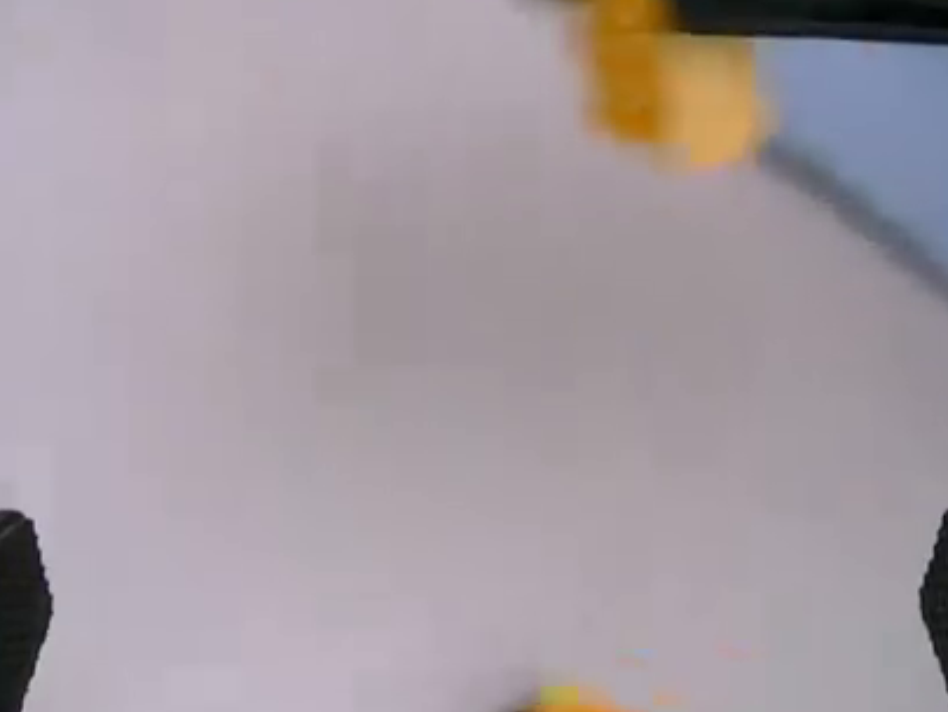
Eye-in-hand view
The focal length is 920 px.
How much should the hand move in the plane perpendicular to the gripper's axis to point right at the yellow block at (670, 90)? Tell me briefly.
About 1.2 inches to the right and 1.0 inches up.
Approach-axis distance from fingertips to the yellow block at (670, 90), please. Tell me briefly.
Roughly 3.1 inches.
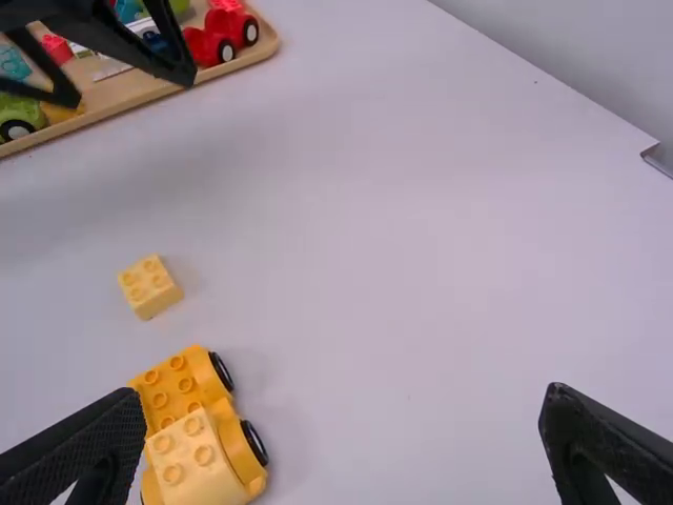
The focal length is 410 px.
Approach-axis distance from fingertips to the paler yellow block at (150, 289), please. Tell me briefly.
Roughly 6.8 inches.
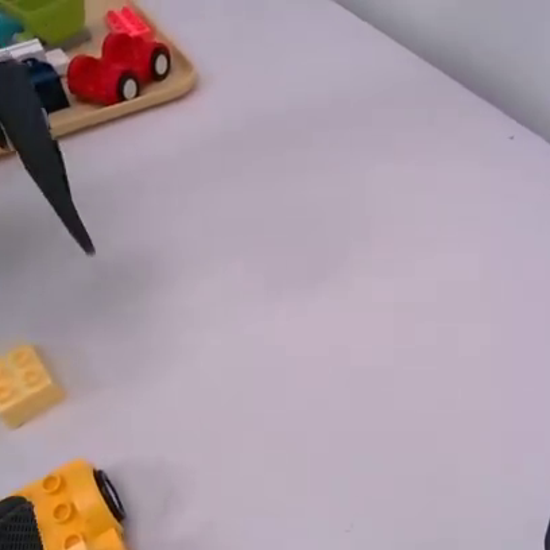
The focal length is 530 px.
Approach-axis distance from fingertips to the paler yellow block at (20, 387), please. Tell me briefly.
Roughly 6.7 inches.
